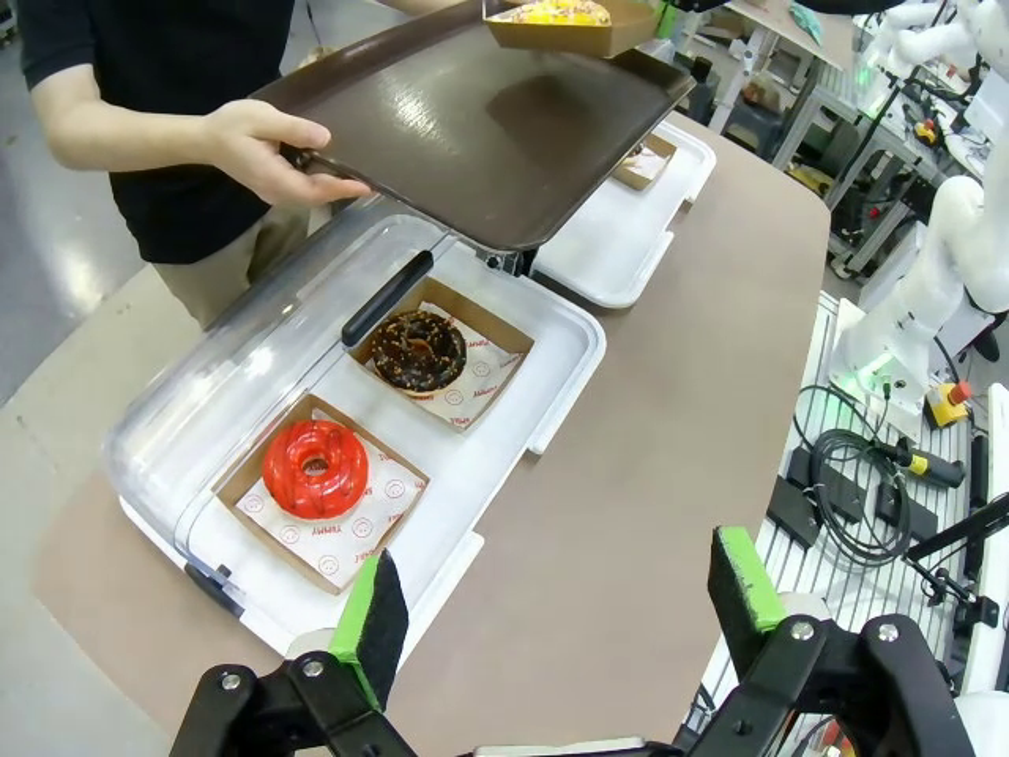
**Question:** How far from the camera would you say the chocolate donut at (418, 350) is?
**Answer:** 21.7 inches

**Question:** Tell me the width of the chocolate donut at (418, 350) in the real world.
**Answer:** 3.6 inches

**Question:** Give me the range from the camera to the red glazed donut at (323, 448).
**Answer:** 18.8 inches

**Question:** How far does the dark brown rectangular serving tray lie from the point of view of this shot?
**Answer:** 18.8 inches

